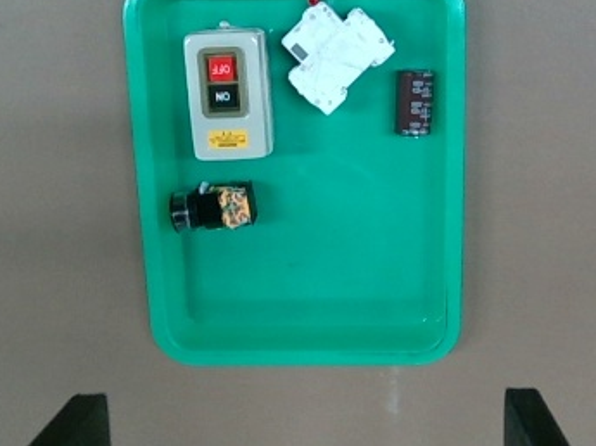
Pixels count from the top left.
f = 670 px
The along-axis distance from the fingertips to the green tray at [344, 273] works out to 41.4 cm.
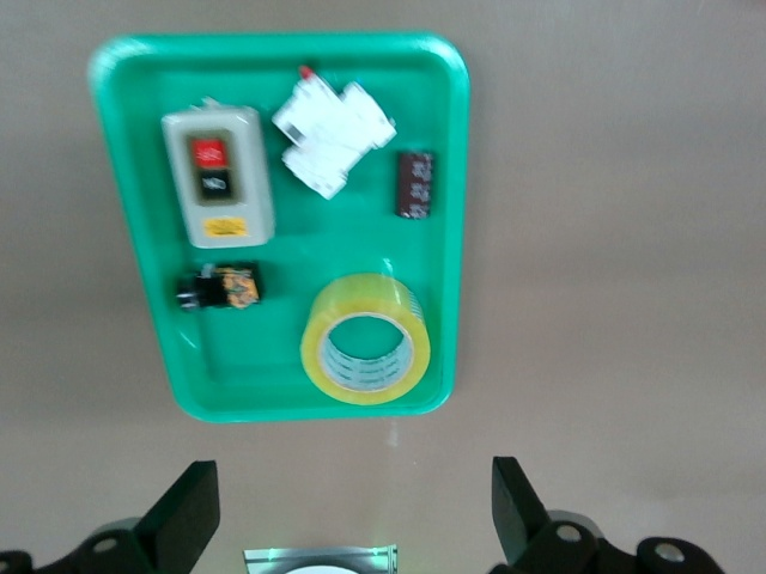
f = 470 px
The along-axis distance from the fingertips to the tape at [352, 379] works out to 26.0 cm.
